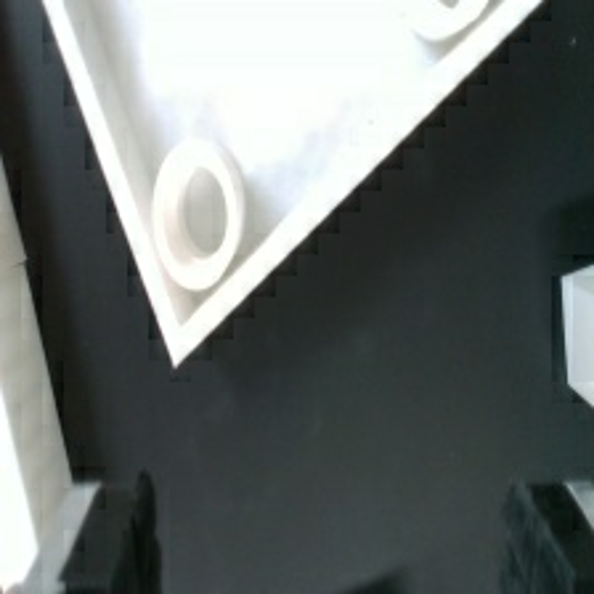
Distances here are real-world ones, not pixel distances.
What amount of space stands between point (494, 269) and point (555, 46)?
61mm

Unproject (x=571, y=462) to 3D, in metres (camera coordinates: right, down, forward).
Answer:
(0.133, 0.047, 0.206)

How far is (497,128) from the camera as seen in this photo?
0.190m

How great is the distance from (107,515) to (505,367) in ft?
0.599

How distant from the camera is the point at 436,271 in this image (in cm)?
19.6

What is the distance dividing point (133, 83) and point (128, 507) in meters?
0.138

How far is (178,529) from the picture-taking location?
208 mm

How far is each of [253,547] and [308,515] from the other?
0.029 meters

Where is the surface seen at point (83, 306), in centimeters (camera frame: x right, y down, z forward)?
(-10.2, 0.4, 19.7)

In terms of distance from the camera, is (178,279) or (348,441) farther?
(348,441)

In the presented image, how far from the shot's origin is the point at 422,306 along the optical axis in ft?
0.649

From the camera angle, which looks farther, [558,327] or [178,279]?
[558,327]

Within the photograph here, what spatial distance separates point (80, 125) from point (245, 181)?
0.075 m

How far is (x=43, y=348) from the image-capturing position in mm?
199

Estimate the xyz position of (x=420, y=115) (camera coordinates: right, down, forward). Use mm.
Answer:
(46, -38, 161)

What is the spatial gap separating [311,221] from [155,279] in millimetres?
63

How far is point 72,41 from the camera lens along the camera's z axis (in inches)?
6.28

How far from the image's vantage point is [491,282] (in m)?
0.197

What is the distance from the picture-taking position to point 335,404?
0.202 m

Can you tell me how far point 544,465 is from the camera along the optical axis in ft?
0.676

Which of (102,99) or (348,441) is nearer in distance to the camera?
(102,99)
